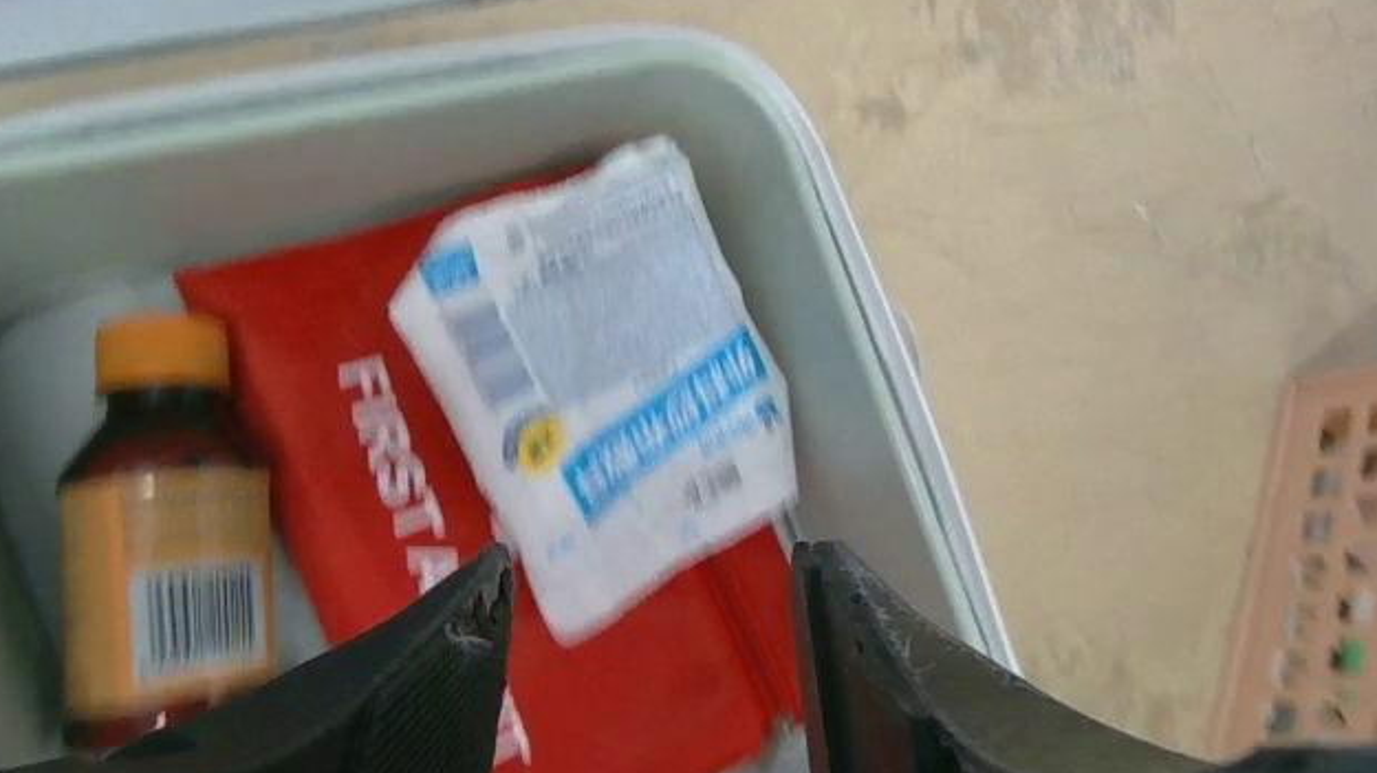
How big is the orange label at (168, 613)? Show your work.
Actual size ≈ 5.1 cm
Edge pixels: (164, 471), (171, 704)
Apparent size = √((171 - 164)² + (704 - 471)²) = 233 px
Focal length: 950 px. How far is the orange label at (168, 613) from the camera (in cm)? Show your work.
Depth = focal length × actual size / apparent size = 950 × 5.1 / 233 = 20.8 cm
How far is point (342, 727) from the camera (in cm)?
7.7
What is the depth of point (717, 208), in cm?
28.6
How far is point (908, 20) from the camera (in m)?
0.385
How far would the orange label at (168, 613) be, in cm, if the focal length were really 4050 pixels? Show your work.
Depth = focal length × actual size / apparent size = 4050 × 5.1 / 233 = 88.6 cm
